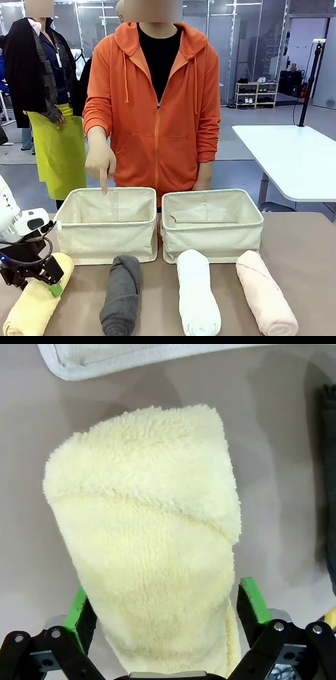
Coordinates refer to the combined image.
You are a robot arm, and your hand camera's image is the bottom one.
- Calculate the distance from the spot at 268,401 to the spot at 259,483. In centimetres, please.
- It's about 6.0 centimetres.
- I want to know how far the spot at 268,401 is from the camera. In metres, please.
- 0.160 metres.
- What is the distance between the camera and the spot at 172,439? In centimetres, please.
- Its depth is about 8.2 centimetres.
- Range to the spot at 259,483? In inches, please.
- About 6.9 inches.
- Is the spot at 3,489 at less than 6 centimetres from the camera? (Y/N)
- N
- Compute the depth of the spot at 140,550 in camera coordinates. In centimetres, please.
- Close to 8.7 centimetres.
